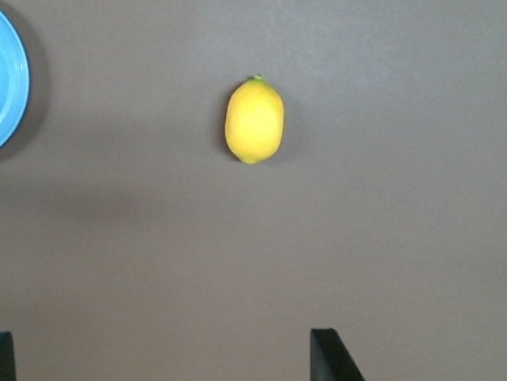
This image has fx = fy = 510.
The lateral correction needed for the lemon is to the right.
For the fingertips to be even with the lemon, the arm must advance 13.7in.
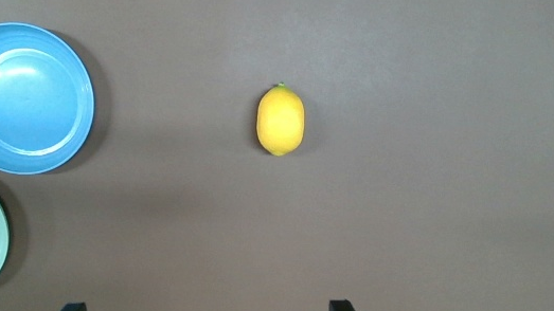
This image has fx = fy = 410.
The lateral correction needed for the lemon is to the right.
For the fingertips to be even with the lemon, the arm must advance 13.4in.
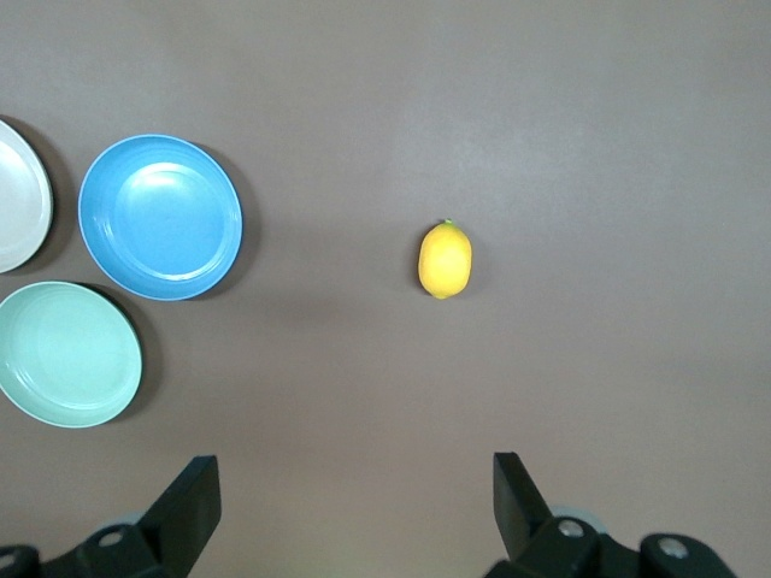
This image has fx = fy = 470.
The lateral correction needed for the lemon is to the right.
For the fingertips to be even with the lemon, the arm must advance 14.2in.
